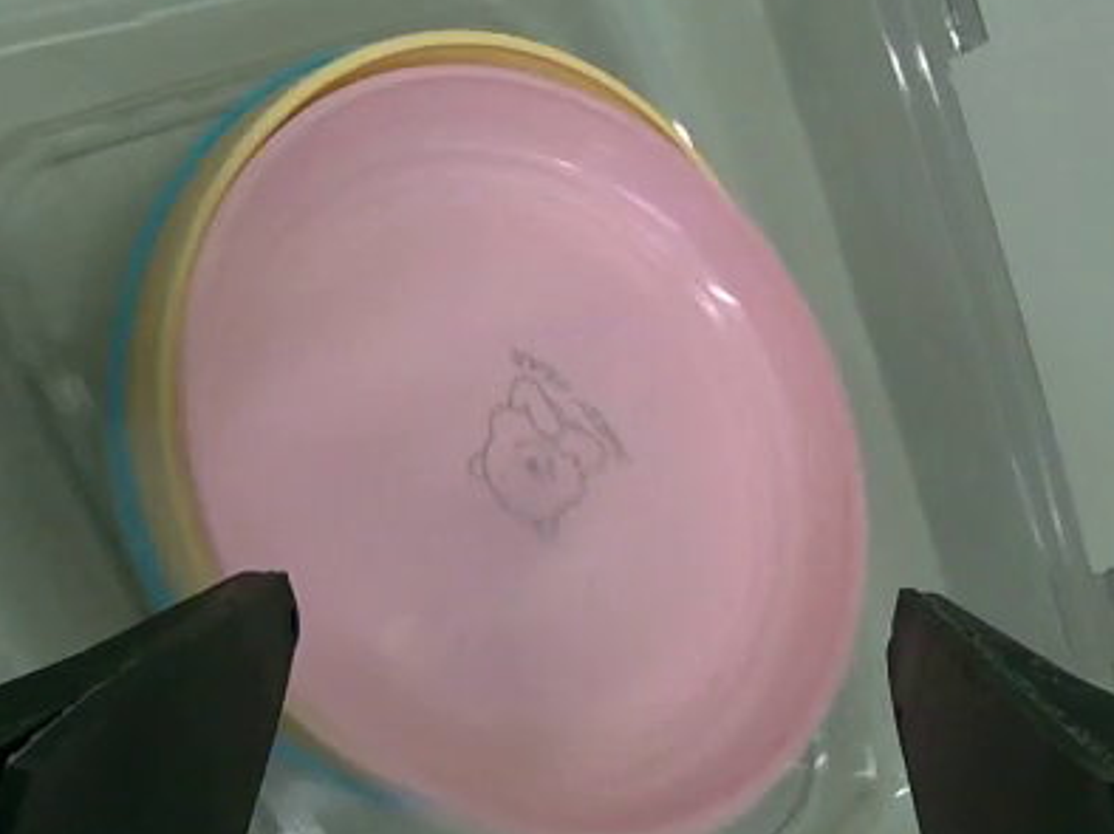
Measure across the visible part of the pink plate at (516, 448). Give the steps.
Actual size ≈ 19.7 cm
Edge pixels: (345, 88), (706, 833)
Apparent size = √((706 − 345)² + (833 − 88)²) = 828 px
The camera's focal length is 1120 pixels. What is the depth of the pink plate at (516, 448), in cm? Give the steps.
Distance from the camera = focal length × actual size / apparent size = 1120 × 19.7 / 828 = 26.6 cm
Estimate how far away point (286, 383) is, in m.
0.25
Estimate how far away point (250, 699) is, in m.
0.14
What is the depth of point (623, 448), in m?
0.30
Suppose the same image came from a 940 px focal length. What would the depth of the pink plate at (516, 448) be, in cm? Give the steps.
Distance from the camera = focal length × actual size / apparent size = 940 × 19.7 / 828 = 22.4 cm
